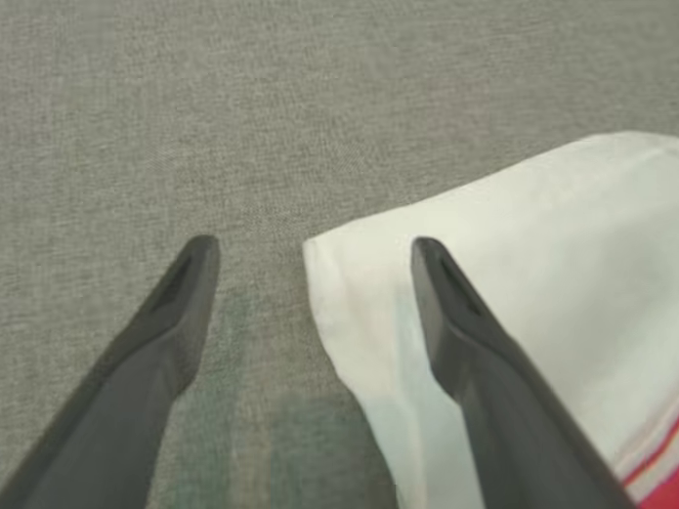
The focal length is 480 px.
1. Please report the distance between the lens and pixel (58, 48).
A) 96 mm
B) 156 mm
B
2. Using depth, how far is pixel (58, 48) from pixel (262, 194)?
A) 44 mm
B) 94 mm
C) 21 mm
B
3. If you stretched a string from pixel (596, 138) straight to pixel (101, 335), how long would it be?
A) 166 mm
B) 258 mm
A
